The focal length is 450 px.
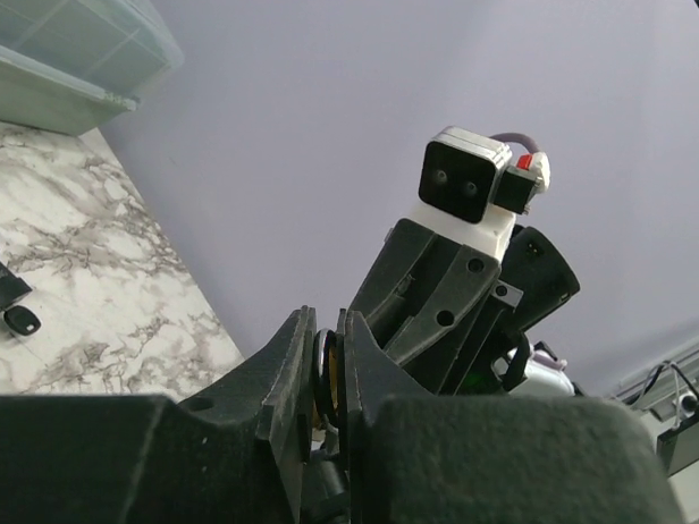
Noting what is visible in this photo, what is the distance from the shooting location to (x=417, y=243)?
0.230m

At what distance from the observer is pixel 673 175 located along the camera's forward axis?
74.7 centimetres

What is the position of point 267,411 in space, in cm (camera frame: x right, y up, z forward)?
(-1.3, -2.3, 6.9)

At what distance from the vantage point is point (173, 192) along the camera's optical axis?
31.81 inches

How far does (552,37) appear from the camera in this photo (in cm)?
74.2

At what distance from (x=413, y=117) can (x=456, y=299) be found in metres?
0.624

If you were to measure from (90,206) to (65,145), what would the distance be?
0.112 meters

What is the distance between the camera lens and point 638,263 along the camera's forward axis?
2.505 ft

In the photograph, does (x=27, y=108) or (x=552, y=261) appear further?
(x=27, y=108)

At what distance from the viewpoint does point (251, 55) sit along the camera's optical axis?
0.781 metres

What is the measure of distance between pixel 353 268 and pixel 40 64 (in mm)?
521

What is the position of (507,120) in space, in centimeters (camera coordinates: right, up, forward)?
(27.1, 24.2, 75.9)

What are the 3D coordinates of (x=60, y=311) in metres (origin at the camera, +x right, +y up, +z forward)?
(-0.299, -0.051, 0.454)

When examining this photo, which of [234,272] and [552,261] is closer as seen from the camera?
[552,261]

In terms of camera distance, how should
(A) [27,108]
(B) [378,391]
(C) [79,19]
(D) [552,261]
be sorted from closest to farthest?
(B) [378,391]
(D) [552,261]
(C) [79,19]
(A) [27,108]

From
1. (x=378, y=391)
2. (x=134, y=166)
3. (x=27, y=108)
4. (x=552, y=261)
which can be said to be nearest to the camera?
(x=378, y=391)

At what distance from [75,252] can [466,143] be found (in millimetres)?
491

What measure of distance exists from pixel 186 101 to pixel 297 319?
0.782m

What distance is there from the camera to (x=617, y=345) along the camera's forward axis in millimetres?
779

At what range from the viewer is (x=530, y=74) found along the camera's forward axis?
750 millimetres

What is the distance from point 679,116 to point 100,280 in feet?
3.013

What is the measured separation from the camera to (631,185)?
2.472 ft

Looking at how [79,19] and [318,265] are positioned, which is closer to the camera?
[79,19]
